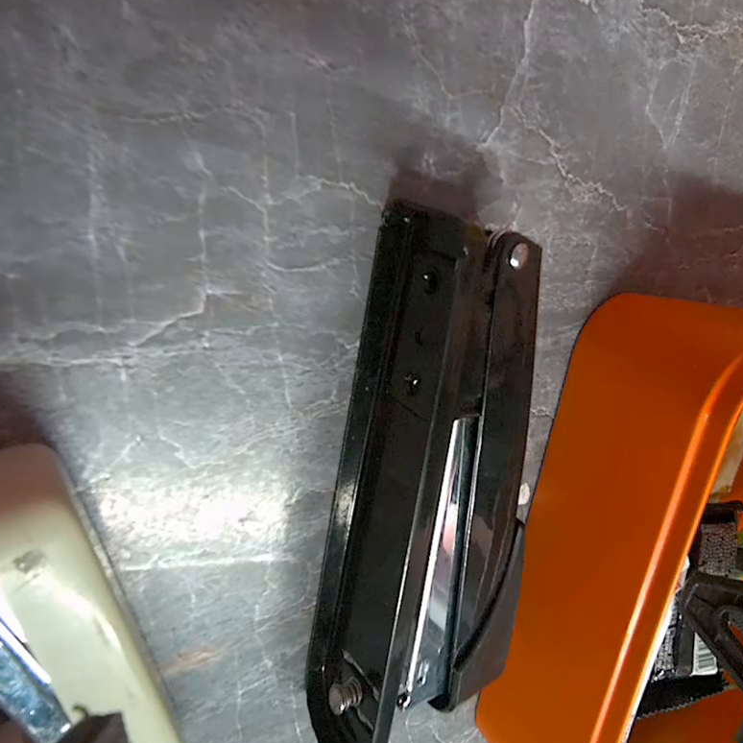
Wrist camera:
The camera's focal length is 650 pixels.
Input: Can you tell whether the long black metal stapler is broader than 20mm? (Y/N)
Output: Y.
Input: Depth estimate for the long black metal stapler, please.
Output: 166mm.
